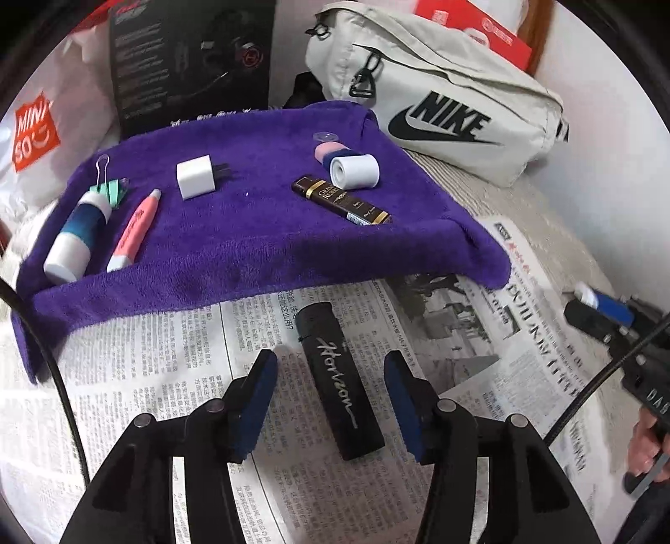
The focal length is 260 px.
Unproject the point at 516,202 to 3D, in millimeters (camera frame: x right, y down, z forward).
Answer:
(259, -123, 274)

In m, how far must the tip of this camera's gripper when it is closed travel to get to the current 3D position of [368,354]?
0.021

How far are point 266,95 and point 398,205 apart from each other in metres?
0.239

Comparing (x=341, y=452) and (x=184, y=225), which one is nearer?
(x=341, y=452)

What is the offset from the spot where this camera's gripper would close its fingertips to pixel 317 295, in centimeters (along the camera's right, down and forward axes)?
(-0.7, -3.2, 1.9)

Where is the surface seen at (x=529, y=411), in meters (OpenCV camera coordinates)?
(0.129, 0.078, 0.115)

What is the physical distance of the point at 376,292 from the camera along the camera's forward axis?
6.14 inches

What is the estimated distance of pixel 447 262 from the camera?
163 millimetres

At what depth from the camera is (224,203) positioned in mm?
178

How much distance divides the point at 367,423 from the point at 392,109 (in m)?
0.301

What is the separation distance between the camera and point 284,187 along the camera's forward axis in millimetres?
195

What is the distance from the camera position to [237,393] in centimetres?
8.6

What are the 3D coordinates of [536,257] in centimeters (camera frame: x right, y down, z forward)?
(22.0, -3.5, 20.9)

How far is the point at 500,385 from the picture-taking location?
0.423 ft

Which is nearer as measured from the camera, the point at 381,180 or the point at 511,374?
the point at 511,374

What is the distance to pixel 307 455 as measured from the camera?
0.101 metres

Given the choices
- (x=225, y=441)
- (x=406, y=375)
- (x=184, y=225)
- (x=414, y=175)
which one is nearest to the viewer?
(x=225, y=441)

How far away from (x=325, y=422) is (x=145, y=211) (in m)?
0.188

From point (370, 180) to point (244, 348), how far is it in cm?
15.6

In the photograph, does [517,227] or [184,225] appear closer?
[184,225]

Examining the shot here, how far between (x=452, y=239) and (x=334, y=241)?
79 millimetres

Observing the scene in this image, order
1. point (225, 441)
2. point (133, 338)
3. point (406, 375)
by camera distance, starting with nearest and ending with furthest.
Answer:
point (225, 441), point (406, 375), point (133, 338)

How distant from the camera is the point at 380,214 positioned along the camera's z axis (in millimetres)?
176

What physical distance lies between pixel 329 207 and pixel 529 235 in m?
0.240

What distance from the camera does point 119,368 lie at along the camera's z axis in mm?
105

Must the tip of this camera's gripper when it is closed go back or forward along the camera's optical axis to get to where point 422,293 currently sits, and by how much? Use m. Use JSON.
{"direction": "forward", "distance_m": 0.030}

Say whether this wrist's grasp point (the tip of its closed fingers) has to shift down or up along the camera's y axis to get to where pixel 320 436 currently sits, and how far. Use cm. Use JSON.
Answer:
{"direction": "down", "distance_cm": 3.4}
